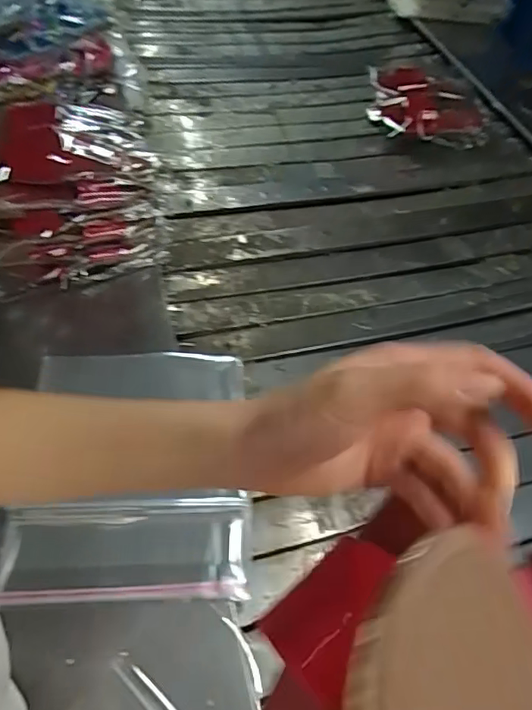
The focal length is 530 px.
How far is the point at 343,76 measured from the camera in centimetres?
133.0

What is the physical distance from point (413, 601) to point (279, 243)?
83.4cm

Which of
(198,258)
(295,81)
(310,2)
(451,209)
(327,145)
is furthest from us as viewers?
(310,2)

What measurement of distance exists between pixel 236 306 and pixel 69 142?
32.8 centimetres

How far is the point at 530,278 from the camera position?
0.923 metres

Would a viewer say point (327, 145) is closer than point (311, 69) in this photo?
Yes

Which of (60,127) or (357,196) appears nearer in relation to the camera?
(60,127)

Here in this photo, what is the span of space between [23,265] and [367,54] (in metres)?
1.130

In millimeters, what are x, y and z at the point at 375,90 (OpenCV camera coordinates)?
(248, -598, 1199)

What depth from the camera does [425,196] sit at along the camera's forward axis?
104.8 centimetres

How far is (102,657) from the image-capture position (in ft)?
1.696

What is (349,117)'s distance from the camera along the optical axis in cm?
118.6

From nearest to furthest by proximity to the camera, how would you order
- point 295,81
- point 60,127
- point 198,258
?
1. point 60,127
2. point 198,258
3. point 295,81

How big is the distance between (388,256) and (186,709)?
2.415 ft

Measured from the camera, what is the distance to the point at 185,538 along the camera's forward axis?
0.576 meters

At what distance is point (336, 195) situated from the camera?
1.032 m

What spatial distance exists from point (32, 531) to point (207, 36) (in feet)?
4.507

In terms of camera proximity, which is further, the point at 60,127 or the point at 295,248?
the point at 295,248

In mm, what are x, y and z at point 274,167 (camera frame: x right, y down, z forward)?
(18, -379, 1071)

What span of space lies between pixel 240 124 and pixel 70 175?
1.817 ft

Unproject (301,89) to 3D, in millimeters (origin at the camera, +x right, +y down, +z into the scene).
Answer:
(87, -640, 1277)

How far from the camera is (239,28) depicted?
1503 millimetres

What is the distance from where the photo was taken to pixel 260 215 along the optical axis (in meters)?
0.971
